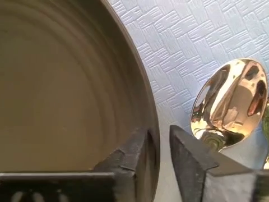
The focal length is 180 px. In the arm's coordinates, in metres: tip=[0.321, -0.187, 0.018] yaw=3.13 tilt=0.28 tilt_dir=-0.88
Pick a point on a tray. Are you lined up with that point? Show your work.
Tray: at (43, 89)
Where the gripper would land: (163, 122)
Offset right in the image ≈ -0.084 m
Offset up in the image ≈ 0.023 m
Image right, in the arm's axes = (cos(yaw), sin(yaw)) = (cos(3.13), sin(3.13)) = (-1.000, 0.012)
Image up, in the arm's axes = (-sin(yaw), cos(yaw)) = (-0.012, -1.000)
Move = offset right × image right + offset up × image up = -0.084 × (-1.000, 0.012) + 0.023 × (-0.012, -1.000) = (0.084, -0.024) m
New position = tip + move = (0.321, -0.187) + (0.084, -0.024) = (0.405, -0.211) m
Distance to move = √(0.084² + (-0.024)²) = 0.087 m
Lined up (within 0.02 m)? 0.087 ≥ 0.02, so no
